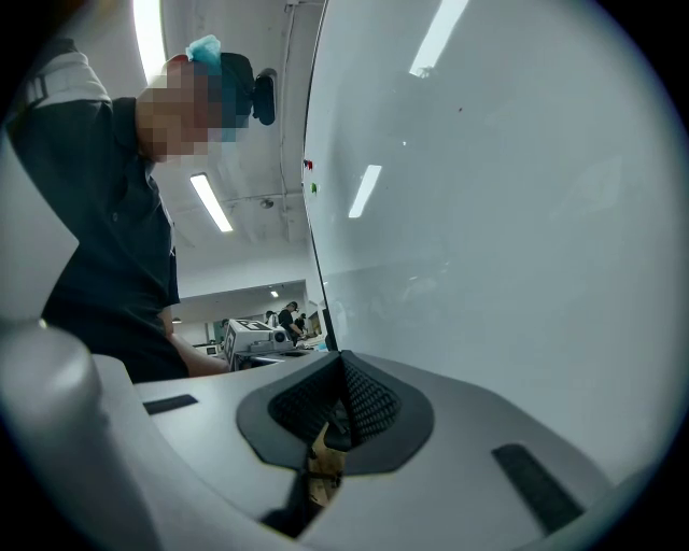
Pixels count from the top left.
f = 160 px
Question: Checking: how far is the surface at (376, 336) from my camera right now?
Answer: roughly 20.5 cm

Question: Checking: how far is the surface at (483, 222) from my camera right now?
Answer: roughly 6.3 cm

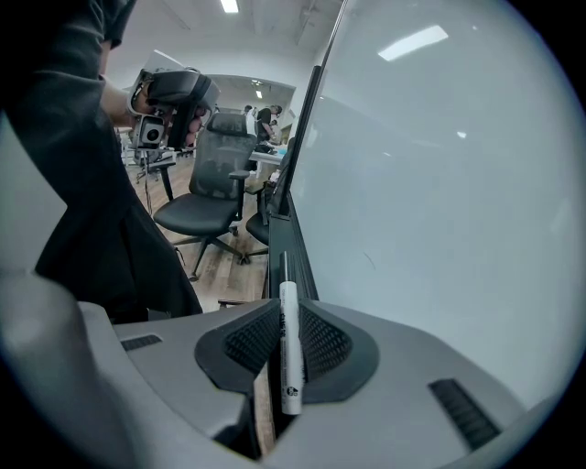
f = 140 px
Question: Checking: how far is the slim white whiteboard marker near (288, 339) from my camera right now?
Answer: roughly 9.9 cm

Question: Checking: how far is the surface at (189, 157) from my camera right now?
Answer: roughly 311.8 cm

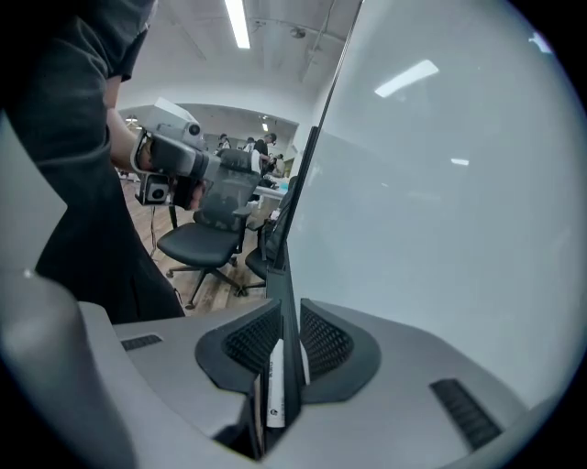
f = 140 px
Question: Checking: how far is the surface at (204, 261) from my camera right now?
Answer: roughly 72.9 cm

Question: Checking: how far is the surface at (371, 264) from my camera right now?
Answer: roughly 8.8 cm

